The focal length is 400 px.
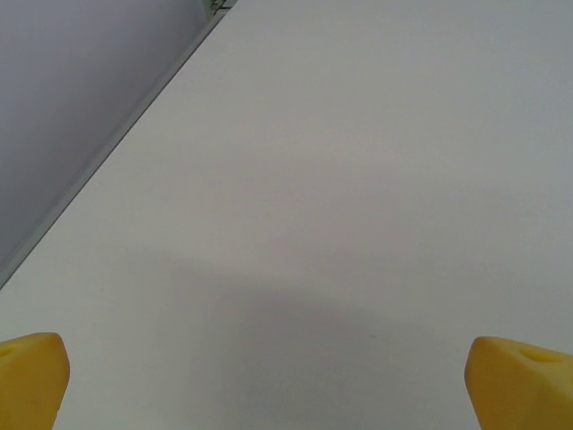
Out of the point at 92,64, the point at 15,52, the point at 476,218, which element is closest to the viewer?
the point at 476,218

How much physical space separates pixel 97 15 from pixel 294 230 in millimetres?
275

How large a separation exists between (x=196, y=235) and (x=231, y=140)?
92 millimetres

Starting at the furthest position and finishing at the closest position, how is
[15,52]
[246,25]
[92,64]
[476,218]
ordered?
[246,25] > [92,64] > [15,52] > [476,218]

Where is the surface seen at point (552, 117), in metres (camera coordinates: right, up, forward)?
(0.190, 0.070, 0.291)

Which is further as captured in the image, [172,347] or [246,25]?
[246,25]

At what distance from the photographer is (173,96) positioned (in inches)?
14.49

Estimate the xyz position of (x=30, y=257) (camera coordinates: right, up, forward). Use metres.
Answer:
(-0.181, -0.030, 0.272)

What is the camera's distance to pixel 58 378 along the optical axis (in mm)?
89

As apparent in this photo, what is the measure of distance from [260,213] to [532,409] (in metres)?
0.207

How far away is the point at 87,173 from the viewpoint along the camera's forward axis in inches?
12.21

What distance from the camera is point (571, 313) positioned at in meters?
0.206

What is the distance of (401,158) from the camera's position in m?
0.285

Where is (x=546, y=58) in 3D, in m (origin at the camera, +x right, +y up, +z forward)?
(0.212, 0.128, 0.331)

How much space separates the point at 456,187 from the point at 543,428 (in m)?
0.208

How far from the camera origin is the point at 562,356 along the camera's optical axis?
8.3cm

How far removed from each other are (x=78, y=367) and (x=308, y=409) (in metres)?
0.130

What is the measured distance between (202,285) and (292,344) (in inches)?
2.61

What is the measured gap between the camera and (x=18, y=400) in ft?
0.246

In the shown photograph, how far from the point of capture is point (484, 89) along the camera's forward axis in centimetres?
31.8

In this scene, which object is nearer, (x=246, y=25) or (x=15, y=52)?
(x=15, y=52)

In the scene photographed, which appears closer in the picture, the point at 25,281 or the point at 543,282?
the point at 543,282

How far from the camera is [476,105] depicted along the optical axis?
308mm
